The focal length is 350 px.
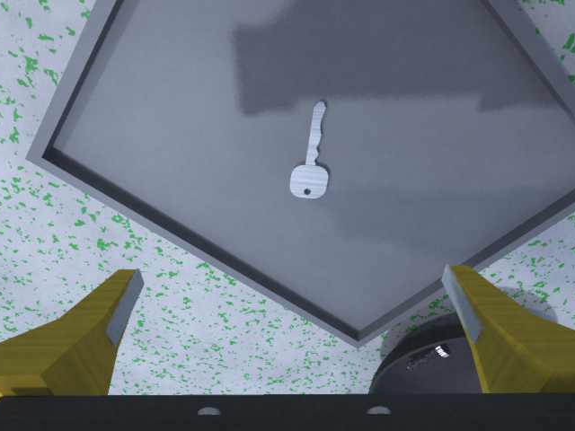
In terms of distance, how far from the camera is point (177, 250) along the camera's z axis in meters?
0.229

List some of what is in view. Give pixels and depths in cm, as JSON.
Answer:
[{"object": "tray", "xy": [395, 145], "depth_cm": 18.4}, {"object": "key", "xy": [309, 169], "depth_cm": 18.8}, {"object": "bolt", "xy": [429, 355], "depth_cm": 27.1}]

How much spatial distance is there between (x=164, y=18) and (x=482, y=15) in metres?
0.136

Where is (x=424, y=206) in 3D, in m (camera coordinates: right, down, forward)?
(0.080, -0.005, 0.206)

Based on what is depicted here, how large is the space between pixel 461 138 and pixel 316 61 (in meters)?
0.085

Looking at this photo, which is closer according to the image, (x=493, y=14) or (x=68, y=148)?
(x=493, y=14)

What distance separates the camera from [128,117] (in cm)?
17.5

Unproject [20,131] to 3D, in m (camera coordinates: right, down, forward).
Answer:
(-0.141, -0.044, 0.182)

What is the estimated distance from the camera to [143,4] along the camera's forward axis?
14.8 cm

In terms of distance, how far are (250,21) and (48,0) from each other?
0.285 feet

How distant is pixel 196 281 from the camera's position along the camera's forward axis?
244mm

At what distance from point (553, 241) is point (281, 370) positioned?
0.226 metres

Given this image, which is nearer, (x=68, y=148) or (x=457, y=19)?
(x=457, y=19)

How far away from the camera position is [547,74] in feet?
0.514

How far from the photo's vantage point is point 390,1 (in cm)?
14.8

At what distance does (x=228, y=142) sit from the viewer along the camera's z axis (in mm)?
183

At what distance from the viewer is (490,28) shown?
0.153 meters
